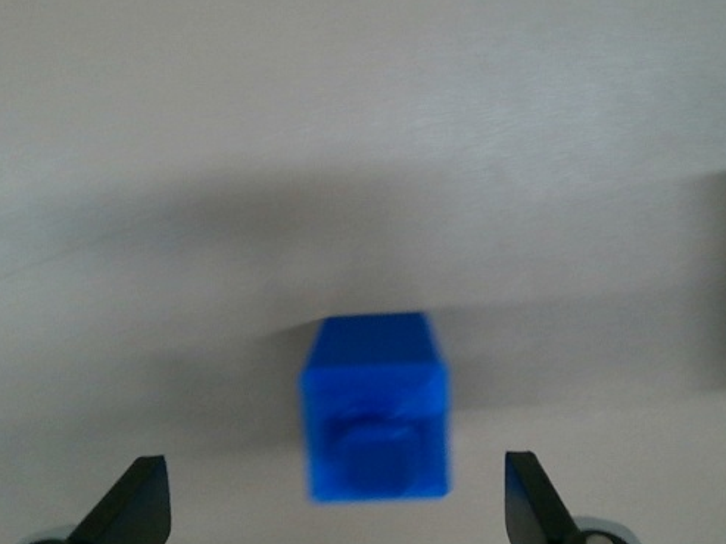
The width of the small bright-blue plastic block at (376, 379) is 5 centimetres.
